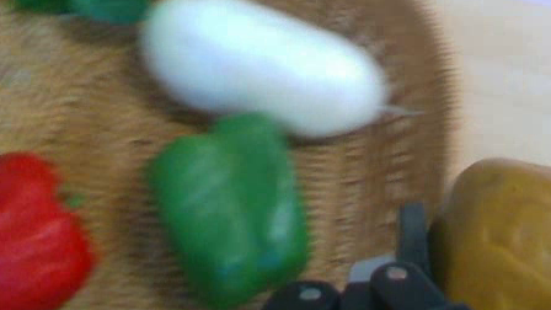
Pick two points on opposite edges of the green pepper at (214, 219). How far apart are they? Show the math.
Real span ~ 6.1 cm
Opposite edges: (168, 240), (297, 184)
Span in pixels = sqrt((297 - 168)**2 + (240 - 184)**2) = 141 px
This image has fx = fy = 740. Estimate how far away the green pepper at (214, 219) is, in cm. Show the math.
Depth = focal length * real span / span in pixels = 740 * 6.1 / 141 = 32.0 cm
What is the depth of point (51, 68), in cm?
40.9
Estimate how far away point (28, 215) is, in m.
0.324
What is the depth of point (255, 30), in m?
0.372
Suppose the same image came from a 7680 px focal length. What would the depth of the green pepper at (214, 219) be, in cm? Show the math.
Depth = focal length * real span / span in pixels = 7680 * 6.1 / 141 = 332.3 cm
